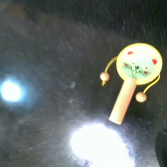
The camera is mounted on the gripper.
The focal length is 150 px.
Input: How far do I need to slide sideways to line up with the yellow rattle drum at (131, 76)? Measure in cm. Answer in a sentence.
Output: To line the gripper up with the yellow rattle drum at (131, 76), it needs to move 8.0 centimeters to the right.
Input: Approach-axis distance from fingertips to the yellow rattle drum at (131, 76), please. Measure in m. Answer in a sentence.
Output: The fingertips would draw level with the yellow rattle drum at (131, 76) after a forward move of 0.088 meters.
